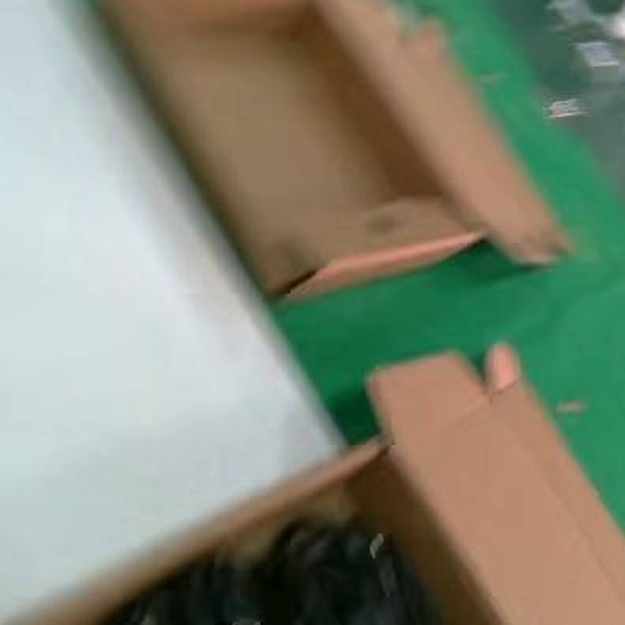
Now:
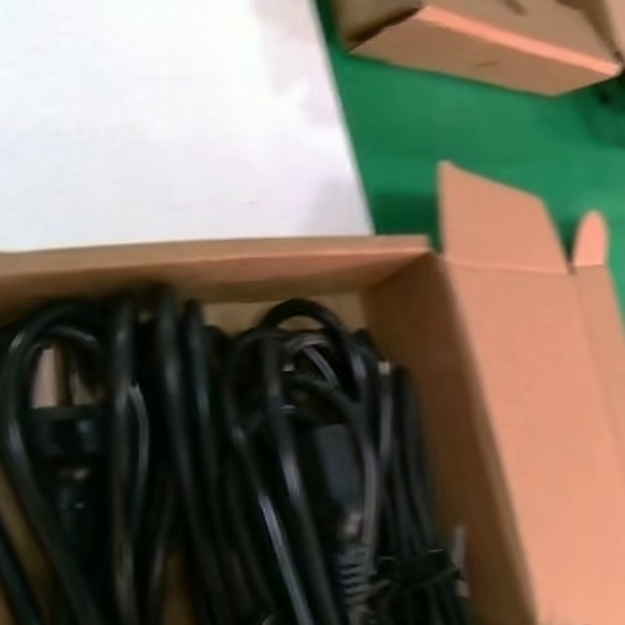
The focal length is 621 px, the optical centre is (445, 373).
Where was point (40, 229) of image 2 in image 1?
[104, 538]
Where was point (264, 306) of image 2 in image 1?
[274, 529]
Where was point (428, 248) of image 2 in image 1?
[381, 446]
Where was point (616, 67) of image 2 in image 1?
[477, 234]
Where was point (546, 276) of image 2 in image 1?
[475, 413]
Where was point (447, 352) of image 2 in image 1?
[420, 518]
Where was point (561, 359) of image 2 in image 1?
[508, 477]
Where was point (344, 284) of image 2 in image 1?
[328, 491]
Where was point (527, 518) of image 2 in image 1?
[519, 622]
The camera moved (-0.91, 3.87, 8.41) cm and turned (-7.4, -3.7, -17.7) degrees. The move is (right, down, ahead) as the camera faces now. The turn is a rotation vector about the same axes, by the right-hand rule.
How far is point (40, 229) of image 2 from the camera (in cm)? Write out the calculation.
Same point in image 1: (104, 538)
Lens distortion: small
Without the rotation = (104, 538) rotated by (7.4, 3.7, 17.7) degrees = (138, 353)
Parallax in y = 353 - 229 = 124 px
Pixels from centre = 353 - 373 = -20 px
Depth = (focal length * move down - pixels from centre * move ahead) / parallax = (621 * 3.87 - (-20) * 8.41) / 124 = (2403.27 - (-168.2)) / 124 = 2571.47 / 124 = 20.7 cm
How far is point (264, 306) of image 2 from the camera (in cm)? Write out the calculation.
Same point in image 1: (274, 529)
Lens distortion: small
Without the rotation = (274, 529) rotated by (7.4, 3.7, 17.7) degrees = (293, 395)
Parallax in y = 395 - 306 = 89 px
Pixels from centre = 395 - 373 = 22 px
Depth = (focal length * move down - pixels from centre * move ahead) / parallax = (621 * 3.87 - 22 * 8.41) / 89 = (2403.27 - 185.02) / 89 = 2218.25 / 89 = 24.9 cm
